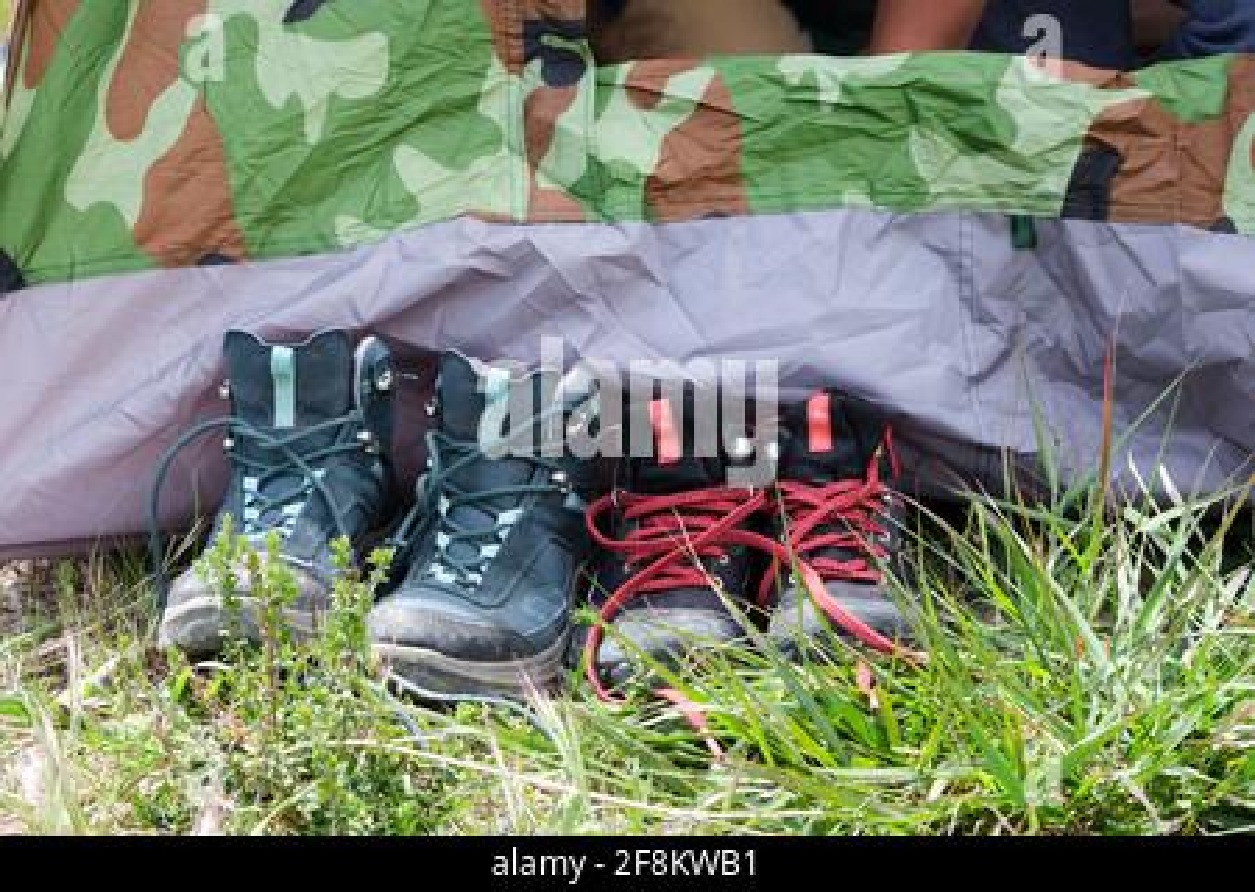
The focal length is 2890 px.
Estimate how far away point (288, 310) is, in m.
1.71
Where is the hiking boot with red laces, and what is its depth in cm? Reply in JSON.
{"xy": [670, 550], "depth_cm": 165.5}
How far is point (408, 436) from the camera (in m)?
1.76
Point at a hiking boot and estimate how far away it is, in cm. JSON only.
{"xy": [489, 539], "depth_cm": 165.6}
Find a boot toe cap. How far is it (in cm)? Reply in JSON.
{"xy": [818, 625], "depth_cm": 159.9}
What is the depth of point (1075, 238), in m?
1.70
